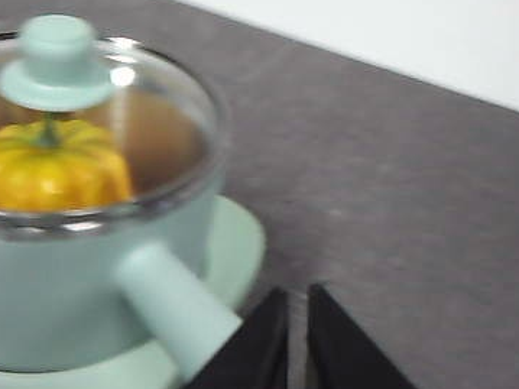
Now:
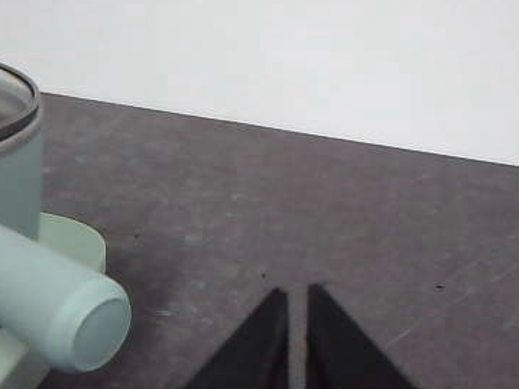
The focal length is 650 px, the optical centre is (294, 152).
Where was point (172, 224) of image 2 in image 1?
[321, 193]
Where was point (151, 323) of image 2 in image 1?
[291, 305]
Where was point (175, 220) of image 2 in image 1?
[324, 188]
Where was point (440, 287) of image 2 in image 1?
out of view
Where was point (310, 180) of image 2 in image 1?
[460, 156]
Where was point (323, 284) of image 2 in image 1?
[457, 288]
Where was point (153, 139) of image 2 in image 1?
[312, 85]
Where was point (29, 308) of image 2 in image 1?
hidden
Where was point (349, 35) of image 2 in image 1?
out of view
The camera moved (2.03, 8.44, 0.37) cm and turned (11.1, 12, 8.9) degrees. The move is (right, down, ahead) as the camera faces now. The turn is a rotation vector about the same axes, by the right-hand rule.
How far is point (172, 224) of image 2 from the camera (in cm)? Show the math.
Same point in image 1: (321, 193)
Lens distortion: small
Corrected for the turn = (321, 193) rotated by (-11.1, -12, -8.9) degrees = (199, 330)
Disparity in y = 330 - 224 = 106 px
Pixels from centre = 330 - 152 = 178 px
Depth = (focal length · move down - pixels from centre · move ahead) / disparity = (650 · 8.44 - 178 · 0.37) / 106 = (5486 - 65.86) / 106 = 5420.14 / 106 = 51.1 cm
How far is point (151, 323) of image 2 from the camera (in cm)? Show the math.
Same point in image 1: (291, 305)
Lens distortion: small
Corrected for the turn = (291, 305) rotated by (-11.1, -12, -8.9) degrees = (184, 460)
Disparity in y = 460 - 323 = 137 px
Pixels from centre = 460 - 152 = 308 px
Depth = (focal length · move down - pixels from centre · move ahead) / disparity = (650 · 8.44 - 308 · 0.37) / 137 = (5486 - 113.96) / 137 = 5372.04 / 137 = 39.2 cm
